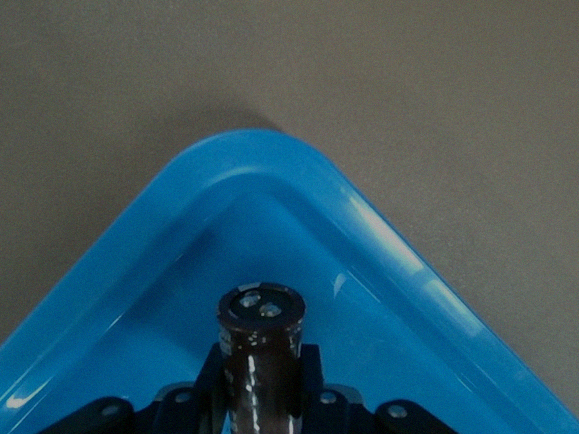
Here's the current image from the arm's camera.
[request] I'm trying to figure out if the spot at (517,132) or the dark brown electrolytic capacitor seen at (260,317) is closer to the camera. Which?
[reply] the dark brown electrolytic capacitor seen at (260,317)
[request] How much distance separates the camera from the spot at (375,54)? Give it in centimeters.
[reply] roughly 14.8 cm
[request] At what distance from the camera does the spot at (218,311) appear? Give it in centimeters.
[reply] roughly 13.0 cm
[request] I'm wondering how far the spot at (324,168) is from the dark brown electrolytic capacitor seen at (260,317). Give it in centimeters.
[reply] roughly 5.2 cm
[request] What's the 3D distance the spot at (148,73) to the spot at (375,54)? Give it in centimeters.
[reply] roughly 8.2 cm
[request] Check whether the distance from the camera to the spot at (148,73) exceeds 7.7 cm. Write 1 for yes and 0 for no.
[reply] 1
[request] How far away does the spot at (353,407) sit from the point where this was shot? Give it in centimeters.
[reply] roughly 12.1 cm
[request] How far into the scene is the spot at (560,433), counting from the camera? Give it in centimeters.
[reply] roughly 15.2 cm
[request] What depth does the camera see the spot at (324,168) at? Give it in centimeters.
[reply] roughly 12.6 cm
